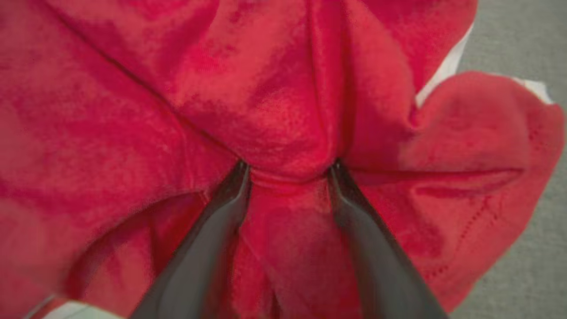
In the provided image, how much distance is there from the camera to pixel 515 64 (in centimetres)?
11.7

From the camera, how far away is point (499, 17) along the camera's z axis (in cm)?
13.3

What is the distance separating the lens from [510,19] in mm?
132

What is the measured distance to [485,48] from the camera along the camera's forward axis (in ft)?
0.403

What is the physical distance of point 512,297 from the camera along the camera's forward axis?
79mm

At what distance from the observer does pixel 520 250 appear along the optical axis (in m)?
0.084

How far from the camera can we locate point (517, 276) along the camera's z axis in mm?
81
